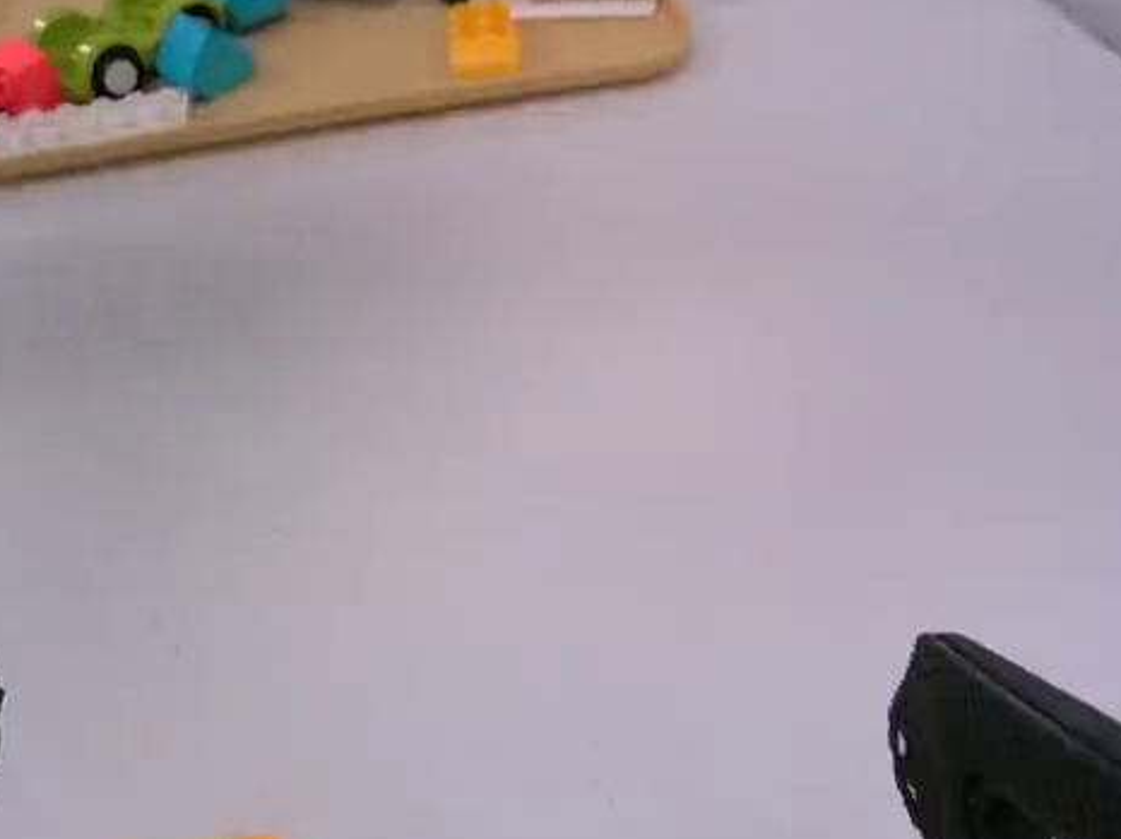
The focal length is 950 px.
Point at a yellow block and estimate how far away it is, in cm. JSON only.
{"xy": [484, 37], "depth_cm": 44.7}
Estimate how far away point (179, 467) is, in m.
0.314
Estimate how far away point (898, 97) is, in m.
0.425
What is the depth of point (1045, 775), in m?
0.073
